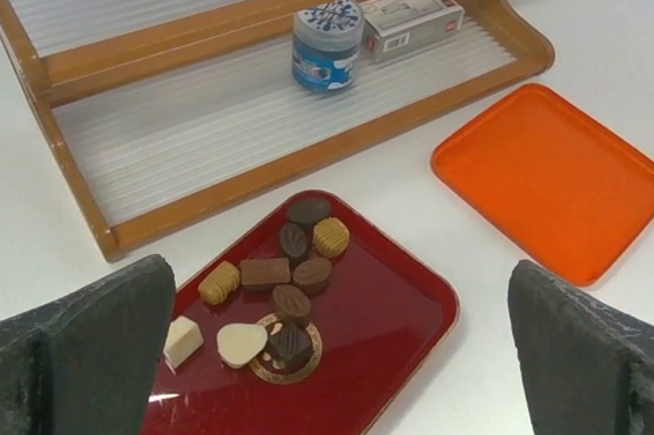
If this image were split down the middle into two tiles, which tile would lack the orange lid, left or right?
left
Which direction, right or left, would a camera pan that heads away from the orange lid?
left
